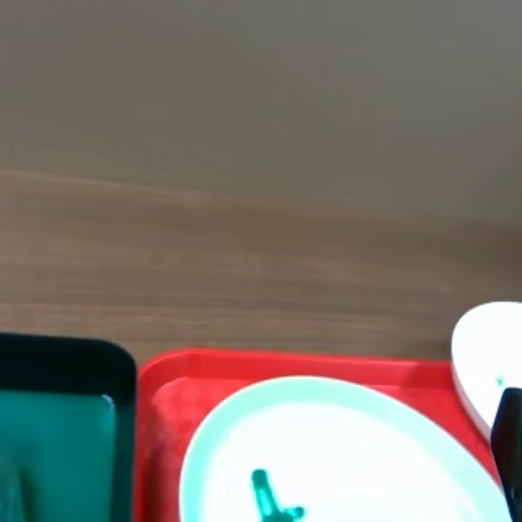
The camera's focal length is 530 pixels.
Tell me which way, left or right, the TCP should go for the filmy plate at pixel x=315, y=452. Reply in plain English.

Relative to my fingers, the filmy plate at pixel x=315, y=452 is on my right.

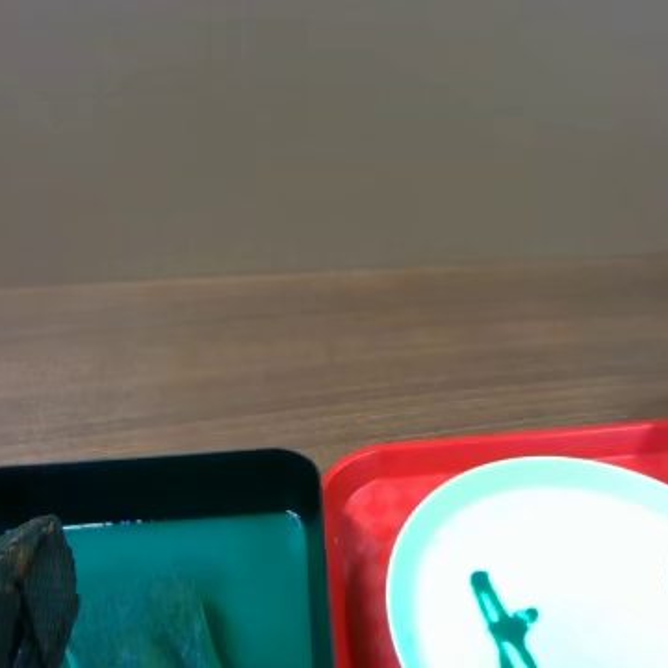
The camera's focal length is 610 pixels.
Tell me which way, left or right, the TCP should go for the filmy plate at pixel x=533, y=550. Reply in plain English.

Relative to my fingers, the filmy plate at pixel x=533, y=550 is on my right.

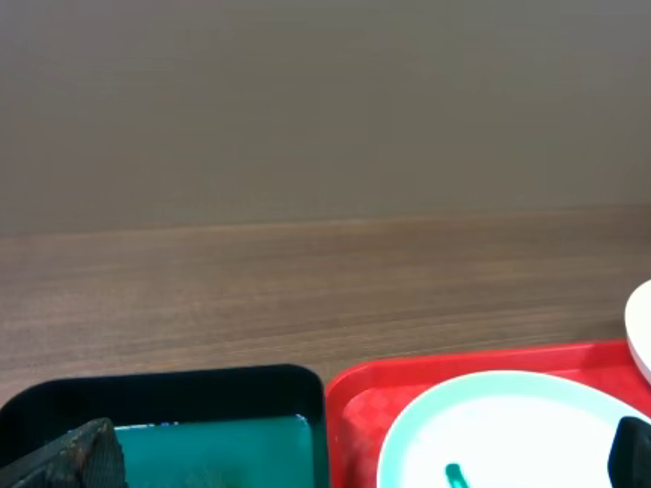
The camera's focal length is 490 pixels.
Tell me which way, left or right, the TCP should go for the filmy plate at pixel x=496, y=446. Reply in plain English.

Relative to my fingers, the filmy plate at pixel x=496, y=446 is on my right.

